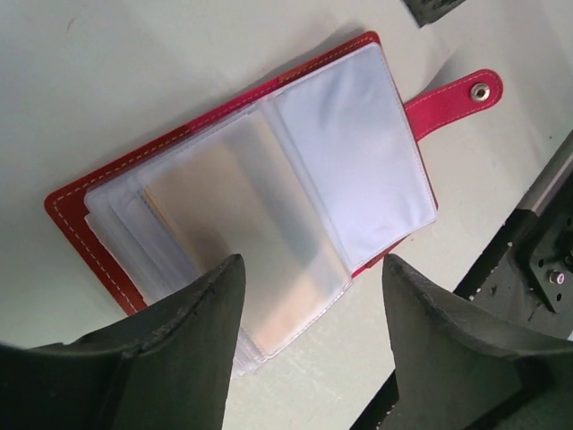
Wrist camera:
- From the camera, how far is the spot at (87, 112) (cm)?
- Around 14.4 centimeters.
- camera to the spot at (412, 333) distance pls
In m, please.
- I'd estimate 0.099 meters.
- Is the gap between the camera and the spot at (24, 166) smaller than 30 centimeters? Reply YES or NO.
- YES.
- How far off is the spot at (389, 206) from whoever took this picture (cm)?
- 19.0 centimeters, roughly.
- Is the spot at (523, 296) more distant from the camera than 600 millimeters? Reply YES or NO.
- NO.
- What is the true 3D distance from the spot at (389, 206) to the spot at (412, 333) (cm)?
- Estimated: 9.9 centimeters.
